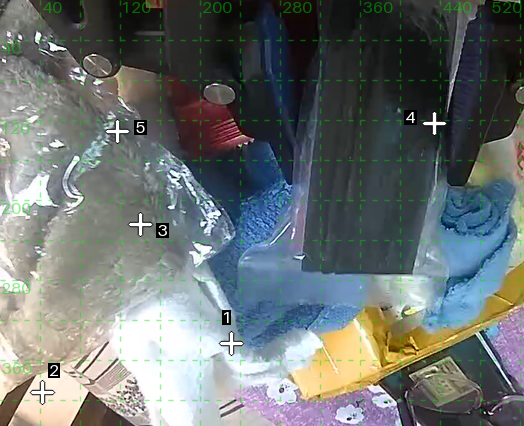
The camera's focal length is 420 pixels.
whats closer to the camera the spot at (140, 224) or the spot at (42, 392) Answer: the spot at (140, 224)
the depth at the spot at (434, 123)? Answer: 99 mm
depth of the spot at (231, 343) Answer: 105 mm
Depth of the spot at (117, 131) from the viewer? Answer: 95 mm
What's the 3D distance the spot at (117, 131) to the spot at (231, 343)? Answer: 59 mm
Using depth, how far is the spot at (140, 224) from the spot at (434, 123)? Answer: 76 mm
